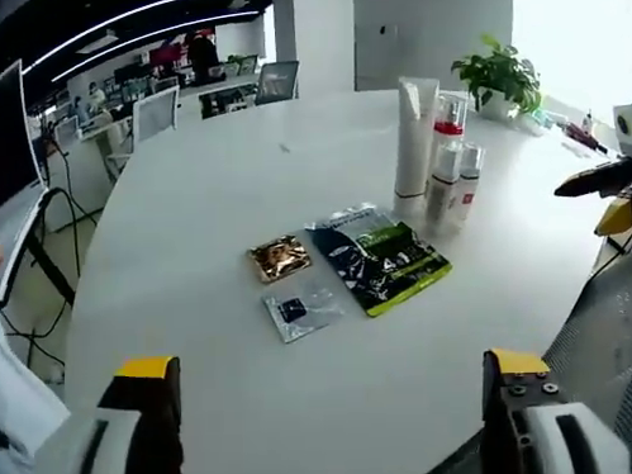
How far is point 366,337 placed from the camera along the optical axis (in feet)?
0.73

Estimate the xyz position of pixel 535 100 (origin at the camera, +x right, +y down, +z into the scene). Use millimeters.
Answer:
(854, -542, 681)

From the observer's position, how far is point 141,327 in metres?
0.24

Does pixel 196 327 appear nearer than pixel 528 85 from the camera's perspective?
Yes

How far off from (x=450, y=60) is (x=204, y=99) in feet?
8.27

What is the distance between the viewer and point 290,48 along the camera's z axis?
2381 millimetres

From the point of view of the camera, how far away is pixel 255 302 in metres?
0.26

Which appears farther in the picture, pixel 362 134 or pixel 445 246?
pixel 362 134

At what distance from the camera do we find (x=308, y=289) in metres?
0.27

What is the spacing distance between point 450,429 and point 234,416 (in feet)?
0.56

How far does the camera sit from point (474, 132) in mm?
656

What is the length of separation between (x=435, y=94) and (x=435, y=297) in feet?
0.76

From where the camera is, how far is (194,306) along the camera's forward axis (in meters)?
0.26

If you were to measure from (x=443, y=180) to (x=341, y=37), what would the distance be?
9.874 feet

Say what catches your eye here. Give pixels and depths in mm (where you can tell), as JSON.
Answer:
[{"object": "bigger dark-green pouch", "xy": [380, 257], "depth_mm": 292}, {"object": "tabletop", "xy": [175, 235], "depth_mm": 363}, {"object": "small clear sachet", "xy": [300, 311]}, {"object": "small gold-brown sachet", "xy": [281, 257], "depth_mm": 309}]

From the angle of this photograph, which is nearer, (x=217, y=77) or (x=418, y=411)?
(x=418, y=411)

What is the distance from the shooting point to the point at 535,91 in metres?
0.66

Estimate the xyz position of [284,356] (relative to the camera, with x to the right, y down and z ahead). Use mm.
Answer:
(-29, 104, 215)
